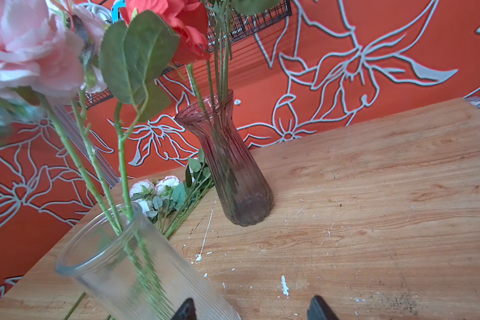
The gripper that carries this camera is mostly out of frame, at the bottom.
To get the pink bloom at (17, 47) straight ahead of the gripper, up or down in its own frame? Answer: Up
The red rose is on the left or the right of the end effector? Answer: Left
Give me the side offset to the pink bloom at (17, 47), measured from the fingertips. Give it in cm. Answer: Left 12.4 centimeters
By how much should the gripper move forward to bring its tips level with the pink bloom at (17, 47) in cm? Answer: 7.2 centimeters
